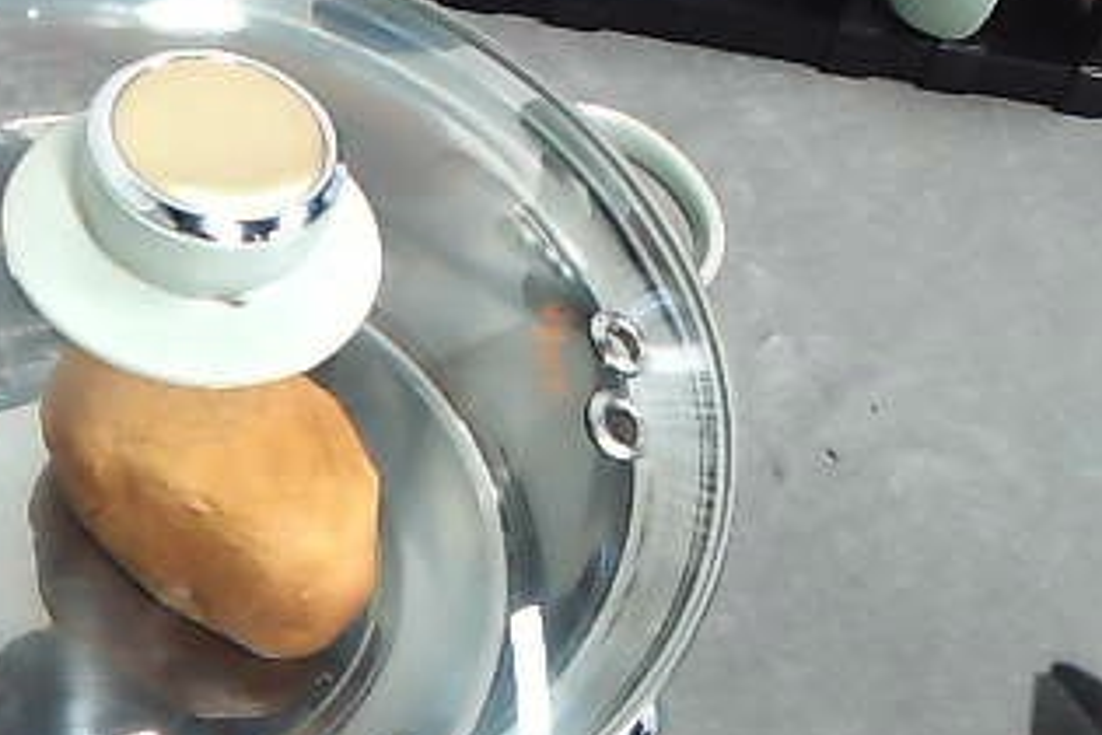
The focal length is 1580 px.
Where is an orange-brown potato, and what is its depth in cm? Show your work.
Position in the image: (215, 502)
Edge pixels: (59, 493), (379, 527)
Apparent span = sqrt((379 - 59)^2 + (527 - 493)^2) = 322 px
Actual span: about 7.5 cm
Distance = focal length * actual span / apparent span = 1580 * 7.5 / 322 = 36.8 cm
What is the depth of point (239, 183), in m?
0.28
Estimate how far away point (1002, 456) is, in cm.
58.0
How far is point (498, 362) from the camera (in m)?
0.42
